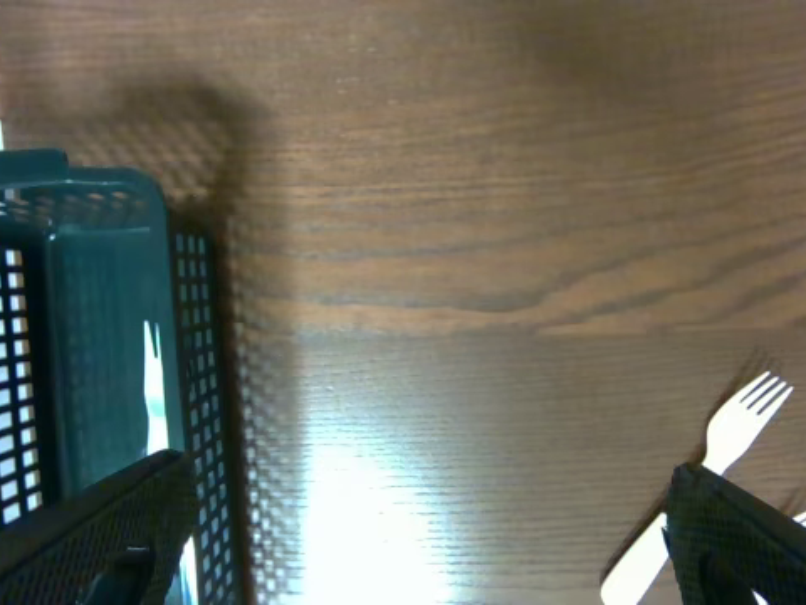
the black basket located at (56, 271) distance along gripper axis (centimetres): 21.9
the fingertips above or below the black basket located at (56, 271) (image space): below
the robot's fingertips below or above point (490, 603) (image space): above
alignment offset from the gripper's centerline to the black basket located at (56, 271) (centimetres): 21.6 to the left and 4.4 down
